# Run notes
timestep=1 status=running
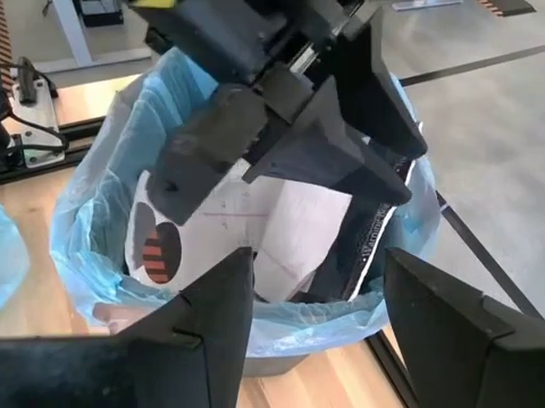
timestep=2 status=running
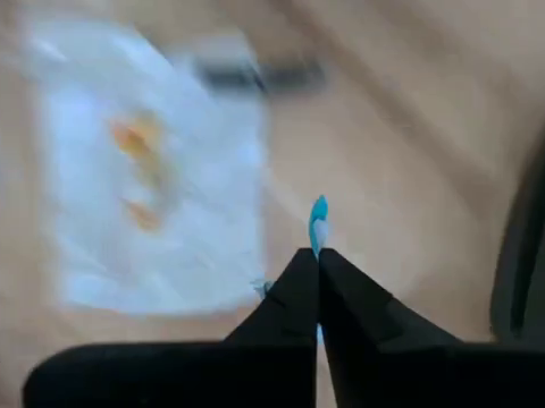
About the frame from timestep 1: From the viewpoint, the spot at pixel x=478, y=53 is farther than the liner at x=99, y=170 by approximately 2273 mm.
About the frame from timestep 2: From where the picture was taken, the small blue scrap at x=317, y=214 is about 186 mm away.
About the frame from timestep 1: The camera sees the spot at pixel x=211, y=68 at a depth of 158 mm.
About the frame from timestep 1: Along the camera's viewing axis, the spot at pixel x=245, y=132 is 130 mm out.
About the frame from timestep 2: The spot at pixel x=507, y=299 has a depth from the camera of 171 mm.
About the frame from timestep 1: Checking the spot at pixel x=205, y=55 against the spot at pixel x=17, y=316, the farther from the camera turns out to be the spot at pixel x=17, y=316.
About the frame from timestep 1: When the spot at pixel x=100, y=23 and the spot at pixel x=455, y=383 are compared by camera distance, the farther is the spot at pixel x=100, y=23.
